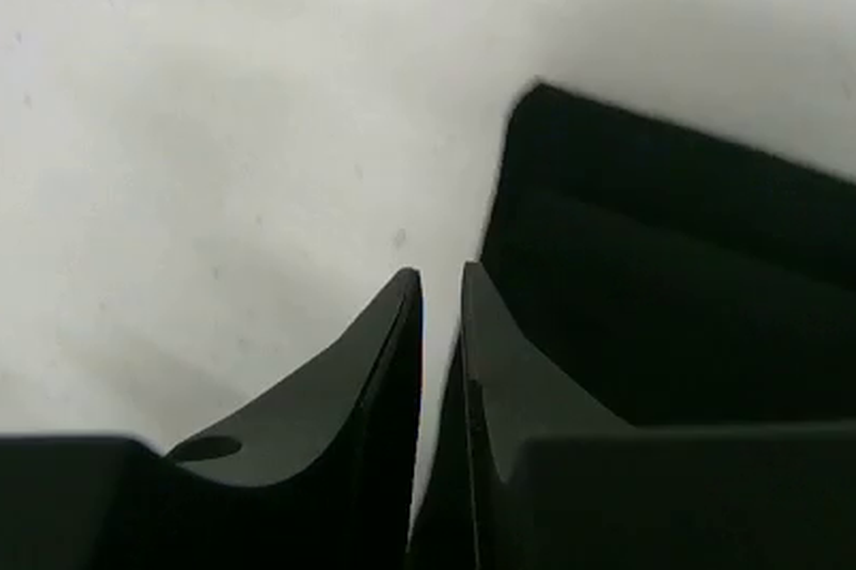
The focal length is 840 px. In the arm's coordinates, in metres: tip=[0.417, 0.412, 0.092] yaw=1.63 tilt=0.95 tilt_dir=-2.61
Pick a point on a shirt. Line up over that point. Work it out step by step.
Shirt: pixel (805, 299)
Going straight down, the gripper lands at: (566, 247)
Gap right in the image ~ 0.051 m
Gap up in the image ~ -0.007 m
Image right, in the arm's axes = (cos(yaw), sin(yaw)) = (cos(1.63), sin(1.63)) = (-0.059, 0.998)
Image up, in the arm's axes = (-sin(yaw), cos(yaw)) = (-0.998, -0.059)
Move = gap right * image right + gap up * image up = 0.051 * (-0.059, 0.998) + (-0.007) * (-0.998, -0.059) = (0.004, 0.051) m
Goal = tip + move = (0.417, 0.412) + (0.004, 0.051) = (0.421, 0.463) m
Distance to move = sqrt(0.004**2 + 0.051**2) = 0.051 m
Lined up already (within 0.02 m)? 0.051 >= 0.02, so no
